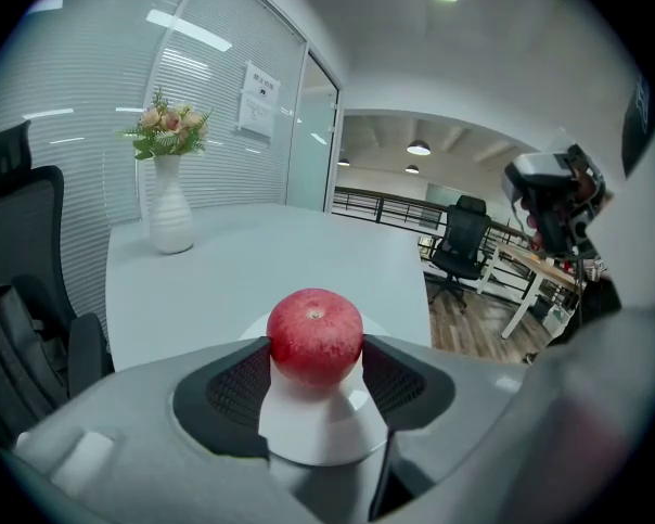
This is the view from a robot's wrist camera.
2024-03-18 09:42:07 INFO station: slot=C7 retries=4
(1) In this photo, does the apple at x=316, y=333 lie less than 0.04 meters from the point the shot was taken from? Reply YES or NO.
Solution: NO
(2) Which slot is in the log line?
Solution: The slot in the log line is C7.
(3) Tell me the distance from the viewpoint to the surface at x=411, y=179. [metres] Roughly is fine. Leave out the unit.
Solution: 4.15
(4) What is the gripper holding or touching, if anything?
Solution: The gripper's jaws are around a red apple.
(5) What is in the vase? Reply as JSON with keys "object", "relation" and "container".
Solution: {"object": "flowers", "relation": "in", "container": "vase"}
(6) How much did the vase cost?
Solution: The photo can't show what the vase cost, so I can't tell.
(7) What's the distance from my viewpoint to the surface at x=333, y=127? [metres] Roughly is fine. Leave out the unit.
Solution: 1.91
